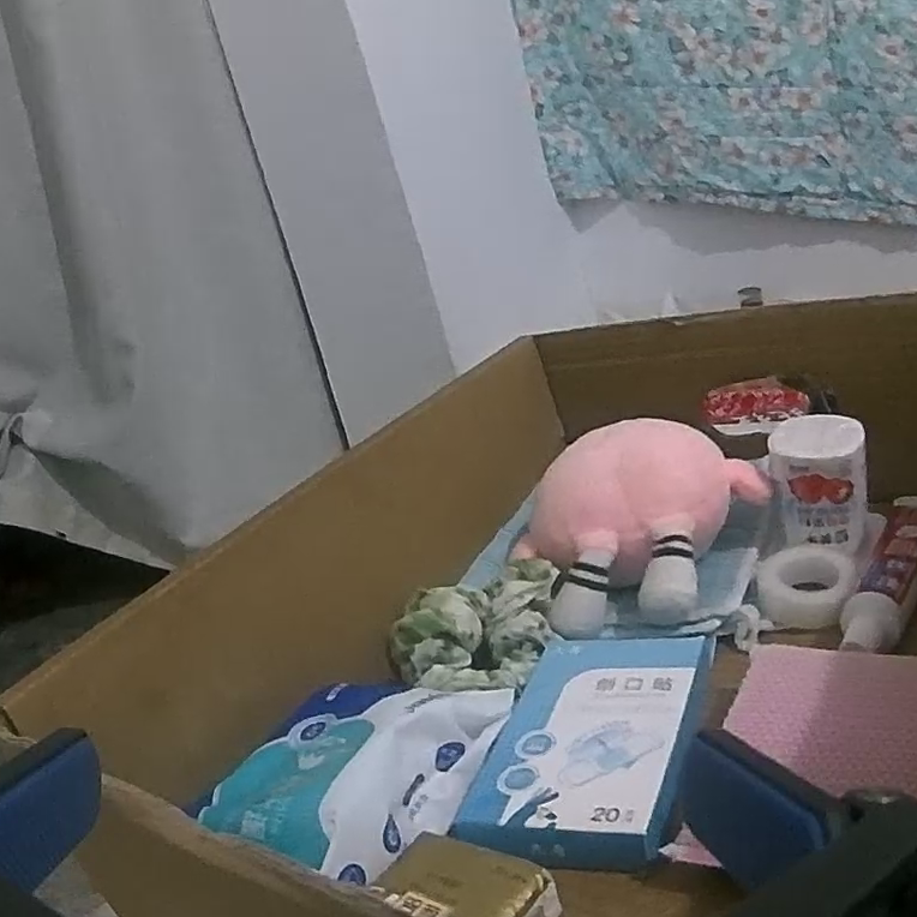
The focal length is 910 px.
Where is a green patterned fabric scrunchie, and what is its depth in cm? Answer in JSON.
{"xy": [459, 639], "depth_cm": 39.8}
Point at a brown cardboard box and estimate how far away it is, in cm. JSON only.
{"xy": [179, 687], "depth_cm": 32.3}
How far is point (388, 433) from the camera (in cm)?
41.9
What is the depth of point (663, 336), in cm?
47.8
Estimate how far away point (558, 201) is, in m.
1.739
